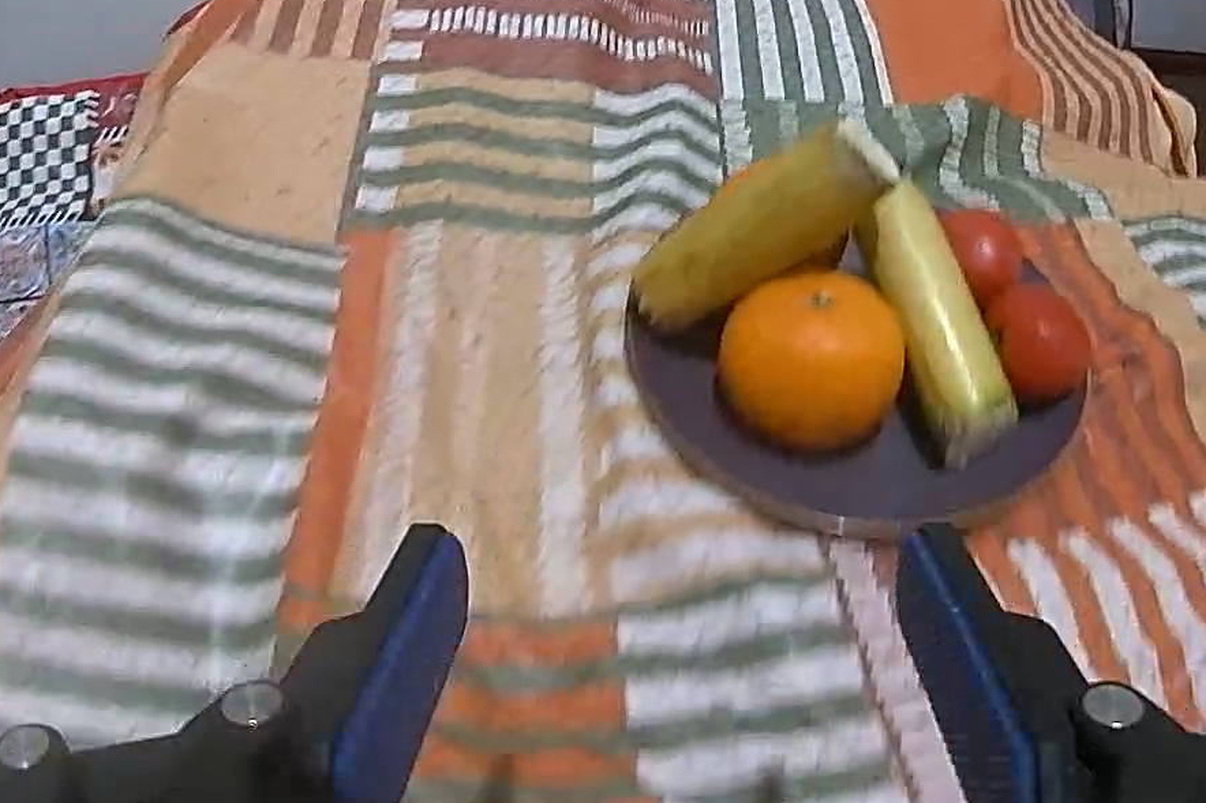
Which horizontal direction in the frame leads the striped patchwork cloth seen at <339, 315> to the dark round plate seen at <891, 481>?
right
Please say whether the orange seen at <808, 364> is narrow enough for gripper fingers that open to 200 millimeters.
yep
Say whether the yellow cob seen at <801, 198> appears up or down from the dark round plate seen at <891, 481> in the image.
up
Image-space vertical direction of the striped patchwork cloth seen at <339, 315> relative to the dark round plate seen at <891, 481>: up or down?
up
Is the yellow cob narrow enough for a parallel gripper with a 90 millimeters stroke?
yep
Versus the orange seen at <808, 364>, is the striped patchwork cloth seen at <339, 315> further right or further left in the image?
left
